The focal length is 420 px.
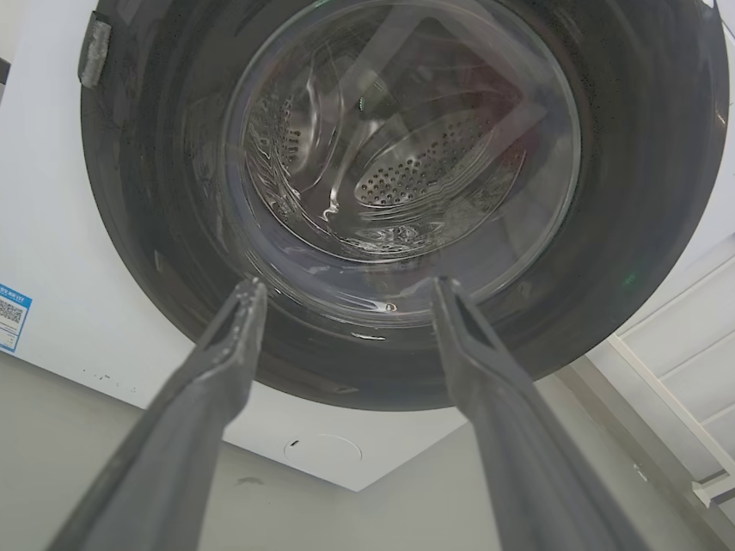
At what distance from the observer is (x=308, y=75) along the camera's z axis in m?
0.364

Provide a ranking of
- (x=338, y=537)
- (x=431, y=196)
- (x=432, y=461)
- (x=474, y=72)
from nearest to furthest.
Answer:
1. (x=474, y=72)
2. (x=431, y=196)
3. (x=338, y=537)
4. (x=432, y=461)

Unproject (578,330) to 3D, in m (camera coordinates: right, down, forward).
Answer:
(0.204, 0.053, 0.412)

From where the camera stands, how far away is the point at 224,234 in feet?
1.318

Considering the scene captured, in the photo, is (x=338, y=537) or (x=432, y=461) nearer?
(x=338, y=537)

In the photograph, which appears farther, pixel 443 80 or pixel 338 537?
pixel 338 537

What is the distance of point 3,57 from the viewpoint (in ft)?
2.753

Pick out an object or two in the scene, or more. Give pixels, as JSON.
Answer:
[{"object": "round glass door", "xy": [404, 139]}]

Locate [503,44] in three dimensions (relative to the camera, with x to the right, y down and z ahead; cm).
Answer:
(10.3, -17.5, 31.3)

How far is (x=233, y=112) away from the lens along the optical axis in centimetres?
34.4

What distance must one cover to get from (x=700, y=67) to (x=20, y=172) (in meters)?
0.553

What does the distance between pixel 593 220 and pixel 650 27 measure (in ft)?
0.496

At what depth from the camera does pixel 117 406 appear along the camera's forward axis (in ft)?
1.906

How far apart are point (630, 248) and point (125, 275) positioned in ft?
1.594

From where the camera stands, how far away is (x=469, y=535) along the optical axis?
2.676 ft

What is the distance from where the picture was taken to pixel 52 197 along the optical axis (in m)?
0.381

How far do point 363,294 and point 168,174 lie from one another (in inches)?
8.84

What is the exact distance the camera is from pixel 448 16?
0.308 meters
